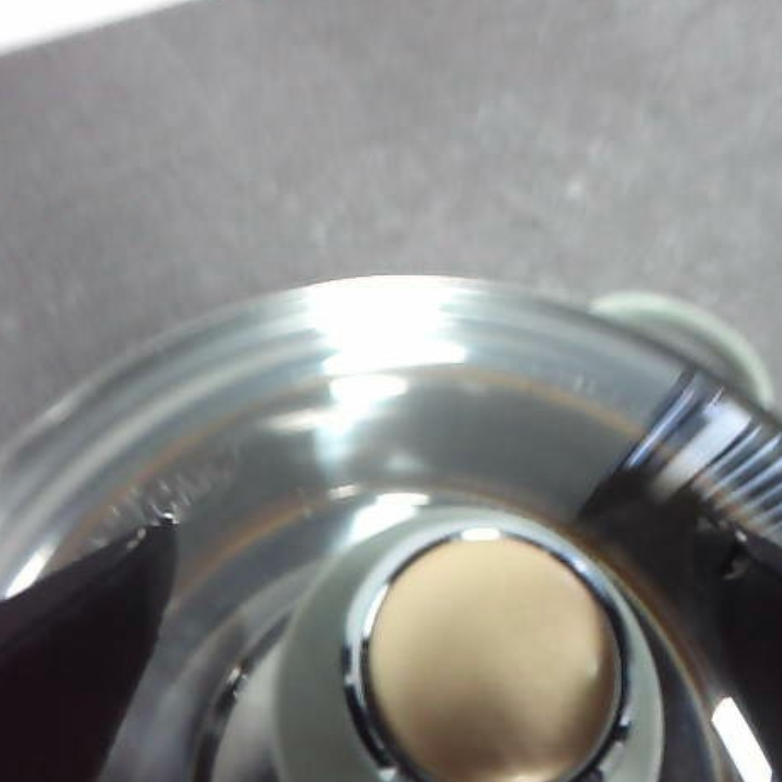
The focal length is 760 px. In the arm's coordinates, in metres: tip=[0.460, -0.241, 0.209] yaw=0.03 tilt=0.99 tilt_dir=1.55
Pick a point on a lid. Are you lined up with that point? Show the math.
Lid: pixel (391, 367)
Where the gripper would land, going straight down: (436, 539)
Offset right in the picture: about -0.010 m
Offset up in the picture: about 0.079 m
Picture right, in the arm's axes = (cos(yaw), sin(yaw)) = (cos(0.03), sin(0.03)) = (1.000, 0.030)
Picture up, in the arm's axes = (-sin(yaw), cos(yaw)) = (-0.030, 1.000)
Move = offset right * picture right + offset up * picture up = -0.010 * (1.000, 0.030) + 0.079 * (-0.030, 1.000) = (-0.012, 0.079) m
Goal = tip + move = (0.460, -0.241) + (-0.012, 0.079) = (0.448, -0.162) m
Distance to move = sqrt((-0.012)^2 + 0.079^2) = 0.080 m
Lined up (within 0.02 m)? 0.080 >= 0.02, so no
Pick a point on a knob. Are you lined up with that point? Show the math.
Knob: pixel (490, 654)
Where the gripper would land, going straight down: (436, 539)
Offset right in the picture: about 0.008 m
Offset up in the picture: about -0.019 m
Picture right, in the arm's axes = (cos(yaw), sin(yaw)) = (cos(0.03), sin(0.03)) = (1.000, 0.030)
Picture up, in the arm's axes = (-sin(yaw), cos(yaw)) = (-0.030, 1.000)
Move = offset right * picture right + offset up * picture up = 0.008 * (1.000, 0.030) + (-0.019) * (-0.030, 1.000) = (0.009, -0.019) m
Goal = tip + move = (0.460, -0.241) + (0.009, -0.019) = (0.469, -0.260) m
Distance to move = sqrt(0.009^2 + (-0.019)^2) = 0.021 m
Lined up (within 0.02 m)? 0.021 >= 0.02, so no
